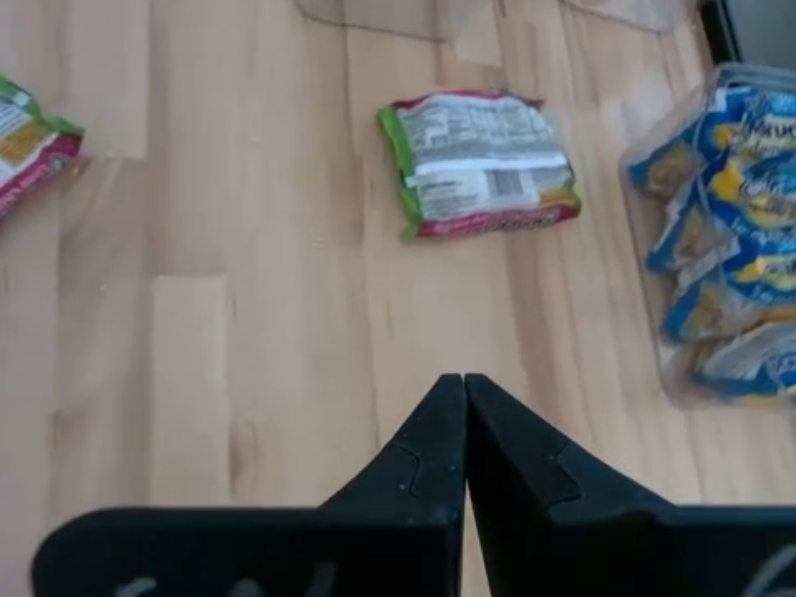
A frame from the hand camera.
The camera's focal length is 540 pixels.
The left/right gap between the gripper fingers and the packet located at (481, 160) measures 35 mm to the right.
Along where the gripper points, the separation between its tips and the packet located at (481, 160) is 298 mm.
